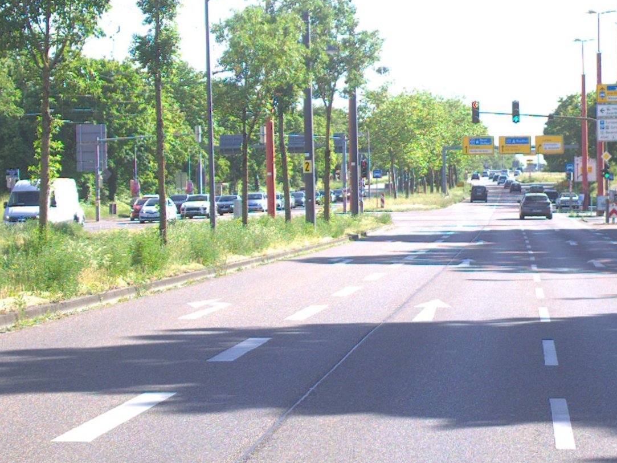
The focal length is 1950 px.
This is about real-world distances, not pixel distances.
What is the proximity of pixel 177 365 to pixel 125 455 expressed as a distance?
18.7 ft

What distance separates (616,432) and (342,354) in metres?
6.05

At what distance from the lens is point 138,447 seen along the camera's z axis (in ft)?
37.8

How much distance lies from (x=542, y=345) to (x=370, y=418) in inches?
254

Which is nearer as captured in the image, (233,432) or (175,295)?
(233,432)

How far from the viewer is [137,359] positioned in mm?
17492

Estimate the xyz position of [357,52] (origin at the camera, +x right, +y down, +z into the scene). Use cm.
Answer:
(168, -610, 6696)

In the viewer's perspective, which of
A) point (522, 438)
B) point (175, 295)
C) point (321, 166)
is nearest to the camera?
point (522, 438)

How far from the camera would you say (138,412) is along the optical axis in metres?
13.2

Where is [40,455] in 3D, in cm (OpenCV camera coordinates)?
(-153, 127, 1119)

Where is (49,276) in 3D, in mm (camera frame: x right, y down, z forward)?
(-3352, 584, 25405)

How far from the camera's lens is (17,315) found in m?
21.8

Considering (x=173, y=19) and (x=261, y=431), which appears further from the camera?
(x=173, y=19)

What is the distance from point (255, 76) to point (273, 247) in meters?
5.95

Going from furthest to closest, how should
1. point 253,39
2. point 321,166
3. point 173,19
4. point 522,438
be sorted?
point 321,166
point 253,39
point 173,19
point 522,438

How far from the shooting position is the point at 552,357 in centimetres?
1793

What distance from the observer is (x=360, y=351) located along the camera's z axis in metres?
18.5

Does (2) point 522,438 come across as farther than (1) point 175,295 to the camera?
No

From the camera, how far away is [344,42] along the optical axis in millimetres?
57816

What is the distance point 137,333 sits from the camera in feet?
67.2

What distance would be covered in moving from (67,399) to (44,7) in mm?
15525

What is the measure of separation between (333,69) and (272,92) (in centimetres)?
938

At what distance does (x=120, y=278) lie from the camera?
28451mm
